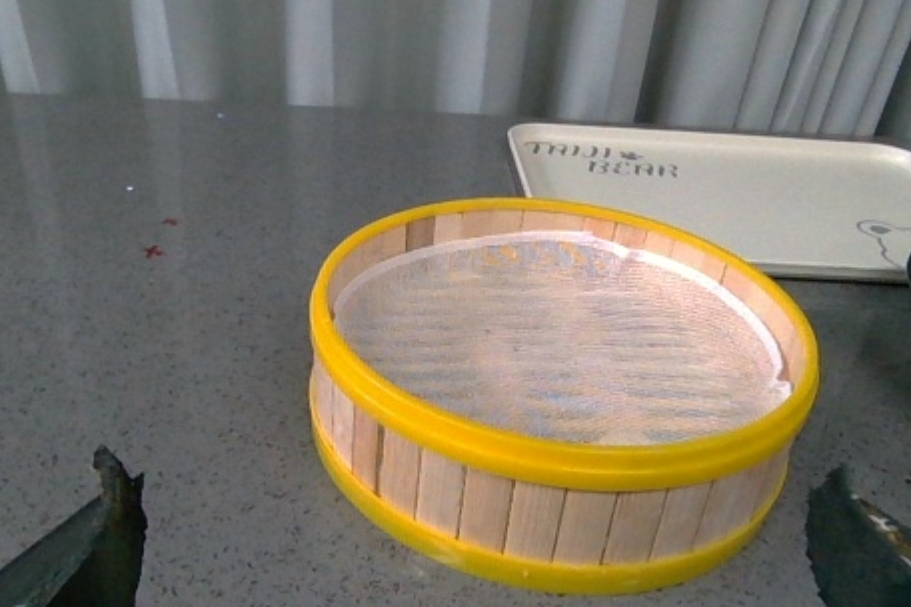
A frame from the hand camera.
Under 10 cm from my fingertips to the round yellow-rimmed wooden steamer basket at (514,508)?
no
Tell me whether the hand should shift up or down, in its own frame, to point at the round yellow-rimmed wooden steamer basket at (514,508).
down
